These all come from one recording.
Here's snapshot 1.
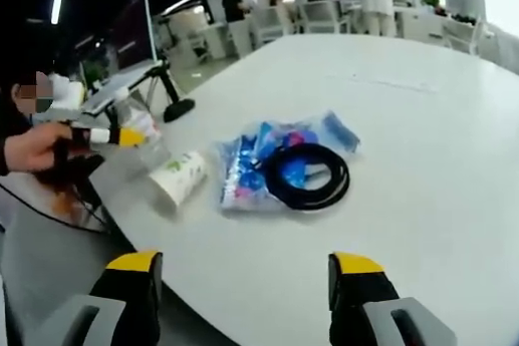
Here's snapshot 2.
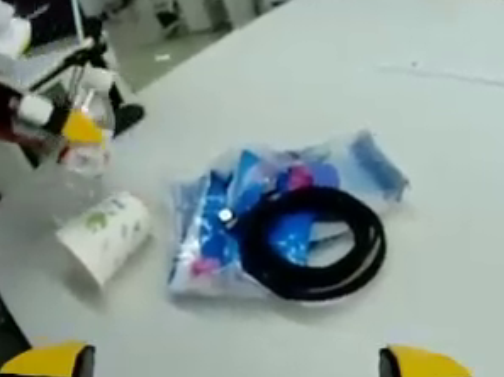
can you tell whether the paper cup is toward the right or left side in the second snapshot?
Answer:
Left.
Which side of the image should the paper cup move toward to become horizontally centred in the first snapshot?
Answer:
Right.
